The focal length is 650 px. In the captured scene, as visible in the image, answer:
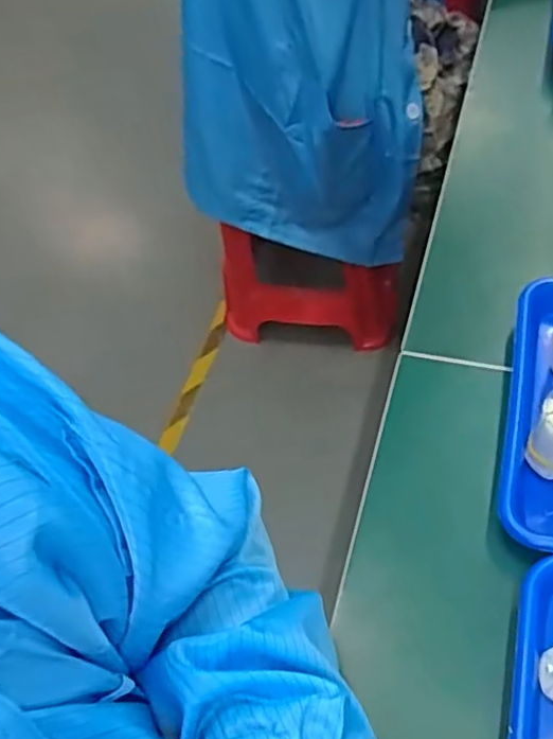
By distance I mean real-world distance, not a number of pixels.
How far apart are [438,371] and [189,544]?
303 millimetres

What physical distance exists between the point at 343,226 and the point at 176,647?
3.517 ft

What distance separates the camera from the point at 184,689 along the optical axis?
0.283 metres

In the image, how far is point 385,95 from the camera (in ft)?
3.570

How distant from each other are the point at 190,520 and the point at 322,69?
0.926 m

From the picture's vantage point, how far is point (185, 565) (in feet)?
0.978

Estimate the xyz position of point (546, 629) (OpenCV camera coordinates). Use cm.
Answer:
(17.3, 16.7, 36.8)

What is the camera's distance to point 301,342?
61.32 inches

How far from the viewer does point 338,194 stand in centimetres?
123.1

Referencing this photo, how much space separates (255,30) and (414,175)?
30.9 cm

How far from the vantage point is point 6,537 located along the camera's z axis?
207 mm

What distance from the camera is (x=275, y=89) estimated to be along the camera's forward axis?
1140 millimetres

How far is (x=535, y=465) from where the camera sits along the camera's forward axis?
1.464 ft

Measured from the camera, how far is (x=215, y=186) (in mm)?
1297

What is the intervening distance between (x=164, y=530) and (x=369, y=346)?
124.2 cm

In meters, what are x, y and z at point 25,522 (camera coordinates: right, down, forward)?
(-0.073, 0.050, 0.211)

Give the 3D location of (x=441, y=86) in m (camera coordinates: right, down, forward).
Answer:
(0.278, -0.426, 1.124)
